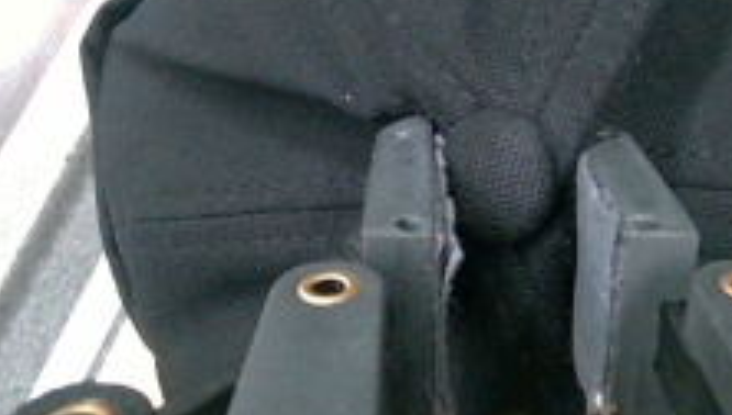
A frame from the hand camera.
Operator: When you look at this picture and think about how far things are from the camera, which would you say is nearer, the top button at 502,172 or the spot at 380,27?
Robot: The top button at 502,172.
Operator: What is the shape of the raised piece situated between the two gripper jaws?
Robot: It is rounded, like a small dome.
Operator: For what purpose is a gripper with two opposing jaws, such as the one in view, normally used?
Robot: It is normally used to grasp and hold objects.
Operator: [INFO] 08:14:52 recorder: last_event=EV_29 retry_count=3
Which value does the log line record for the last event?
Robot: EV_29
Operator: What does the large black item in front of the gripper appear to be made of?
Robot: Woven fabric.
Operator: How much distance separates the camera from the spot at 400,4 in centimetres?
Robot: 12.3 cm.
